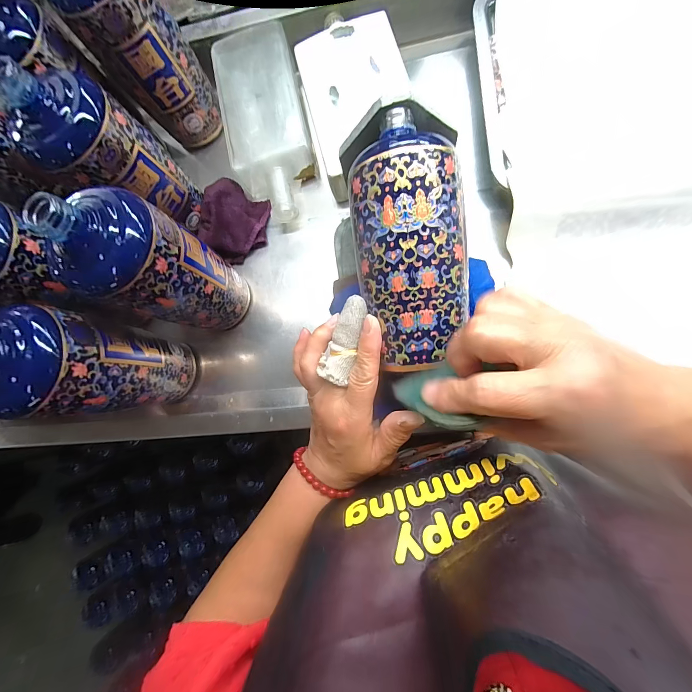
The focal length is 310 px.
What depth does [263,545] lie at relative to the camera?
274mm

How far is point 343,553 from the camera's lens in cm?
19.7

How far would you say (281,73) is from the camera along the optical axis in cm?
34.6

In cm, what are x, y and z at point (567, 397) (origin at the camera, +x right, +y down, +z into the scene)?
(10.1, 2.3, 14.2)

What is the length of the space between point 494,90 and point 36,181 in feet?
1.52

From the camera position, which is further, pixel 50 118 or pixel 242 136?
pixel 242 136

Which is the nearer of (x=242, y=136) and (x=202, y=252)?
(x=202, y=252)

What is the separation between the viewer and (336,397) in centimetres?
24.3

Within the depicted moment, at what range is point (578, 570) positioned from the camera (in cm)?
12.5

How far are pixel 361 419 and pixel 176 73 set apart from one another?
0.39m

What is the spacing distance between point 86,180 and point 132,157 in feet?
0.13

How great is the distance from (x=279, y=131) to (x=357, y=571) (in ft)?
1.32

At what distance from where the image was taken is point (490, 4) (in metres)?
0.34

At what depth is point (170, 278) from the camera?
23.8 centimetres

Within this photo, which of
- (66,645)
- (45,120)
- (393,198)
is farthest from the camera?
(66,645)

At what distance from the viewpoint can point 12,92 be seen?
219mm

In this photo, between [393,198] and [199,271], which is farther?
[199,271]

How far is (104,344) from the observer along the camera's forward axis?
247 mm

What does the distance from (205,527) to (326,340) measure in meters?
0.81

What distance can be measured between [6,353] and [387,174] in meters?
0.27

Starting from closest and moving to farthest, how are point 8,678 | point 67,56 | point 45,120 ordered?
point 45,120
point 67,56
point 8,678

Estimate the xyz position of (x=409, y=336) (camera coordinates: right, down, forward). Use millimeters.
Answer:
(45, -7, 219)

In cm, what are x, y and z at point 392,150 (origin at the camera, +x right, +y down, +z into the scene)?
(3.0, -12.6, 20.1)
